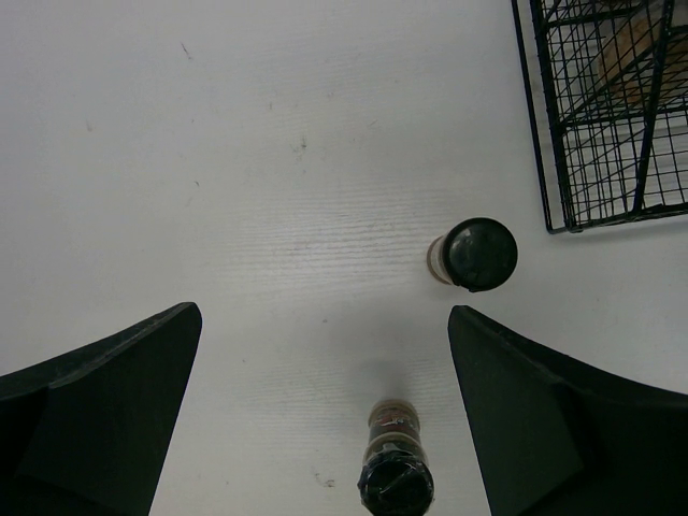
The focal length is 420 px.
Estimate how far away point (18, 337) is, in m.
0.363
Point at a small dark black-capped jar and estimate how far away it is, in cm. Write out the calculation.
Pixel: (395, 484)
Edges: (364, 457), (426, 457)
Size in pixels = 426 - 364 = 62 px
Real size ≈ 3.5 cm
Distance from the camera = focal length * real size / size in pixels = 420 * 3.5 / 62 = 23.7 cm
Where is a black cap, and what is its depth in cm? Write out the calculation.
Pixel: (478, 252)
Edges: (447, 270), (513, 237)
Size in pixels = sqrt((513 - 447)^2 + (270 - 237)^2) = 74 px
Real size ≈ 3.9 cm
Distance from the camera = focal length * real size / size in pixels = 420 * 3.9 / 74 = 22.1 cm
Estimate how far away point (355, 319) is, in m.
0.337
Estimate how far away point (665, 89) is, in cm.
26.8
